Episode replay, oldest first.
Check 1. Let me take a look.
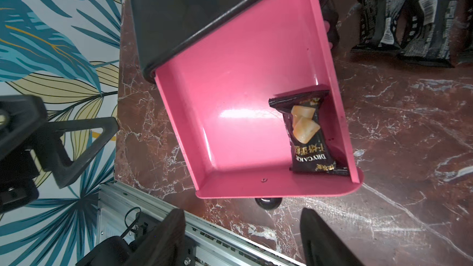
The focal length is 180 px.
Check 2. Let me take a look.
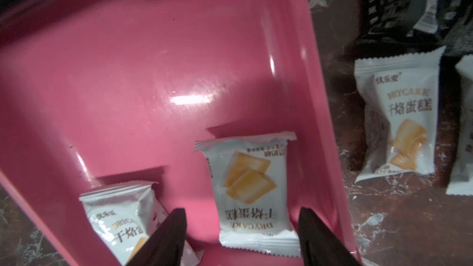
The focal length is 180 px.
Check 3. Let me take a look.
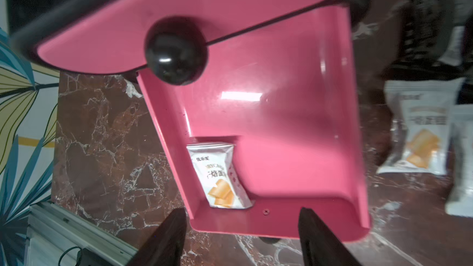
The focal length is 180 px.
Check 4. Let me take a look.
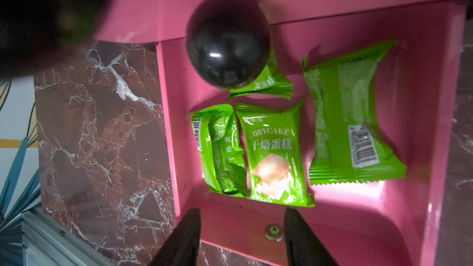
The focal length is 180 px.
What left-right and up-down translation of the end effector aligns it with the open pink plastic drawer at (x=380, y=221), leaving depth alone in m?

right: 0.098 m, down: 0.034 m

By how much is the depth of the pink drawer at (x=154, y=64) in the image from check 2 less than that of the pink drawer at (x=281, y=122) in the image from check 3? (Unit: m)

0.068 m

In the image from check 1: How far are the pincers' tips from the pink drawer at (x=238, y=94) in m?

roughly 0.128 m

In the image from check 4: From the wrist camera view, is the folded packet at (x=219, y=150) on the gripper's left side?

yes

